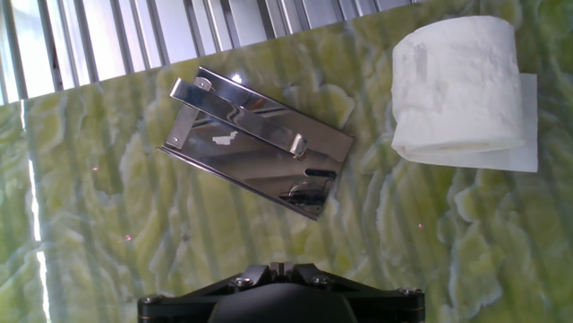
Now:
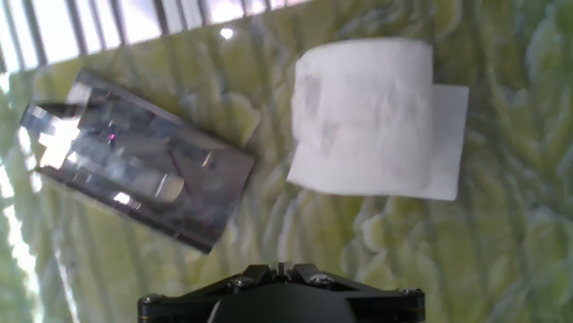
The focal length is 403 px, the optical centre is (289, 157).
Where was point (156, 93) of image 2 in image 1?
[264, 85]
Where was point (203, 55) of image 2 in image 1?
[305, 53]
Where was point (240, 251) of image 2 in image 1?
[341, 223]
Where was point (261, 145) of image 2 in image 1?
[356, 128]
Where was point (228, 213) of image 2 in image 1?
[329, 189]
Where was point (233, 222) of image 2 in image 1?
[333, 197]
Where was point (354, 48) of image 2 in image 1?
[455, 21]
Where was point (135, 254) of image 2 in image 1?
[244, 228]
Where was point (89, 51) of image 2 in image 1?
[206, 54]
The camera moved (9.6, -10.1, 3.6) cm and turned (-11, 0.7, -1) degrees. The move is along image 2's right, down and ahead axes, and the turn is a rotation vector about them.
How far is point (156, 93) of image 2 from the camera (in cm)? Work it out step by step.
In image 1: (264, 85)
Lens distortion: small
With the camera's turn undone = (264, 85) rotated by (11, -0.7, 1) degrees = (260, 1)
Disparity in x = 260 - 156 = 104 px
Pixels from centre = 260 - 289 = -29 px
Depth = (focal length * move right - pixels from centre * move ahead) / disparity = (403 * 9.6 - (-29) * 3.6) / 104 = (3868.8 - (-104.4)) / 104 = 3973.2 / 104 = 38.2 cm
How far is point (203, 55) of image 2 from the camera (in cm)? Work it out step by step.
In image 1: (305, 53)
Lens distortion: small
With the camera's turn undone = (305, 53) rotated by (11, -0.7, 1) degrees = (304, -35)
Disparity in x = 304 - 203 = 101 px
Pixels from centre = 304 - 289 = 15 px
Depth = (focal length * move right - pixels from centre * move ahead) / disparity = (403 * 9.6 - 15 * 3.6) / 101 = (3868.8 - 54) / 101 = 3814.8 / 101 = 37.8 cm
